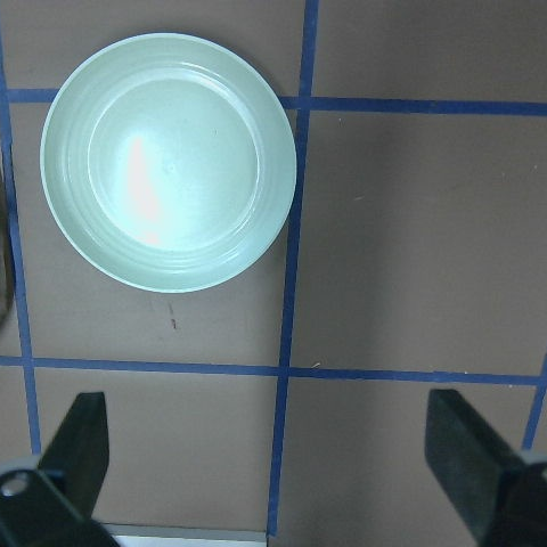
> What's the left-right and up-down distance between where the gripper is pointing and the plate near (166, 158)?
6.6 cm to the left and 7.2 cm up
> If the hand keeps moving straight where it points, how far until the fingertips are level with the plate?
Approx. 28.3 cm
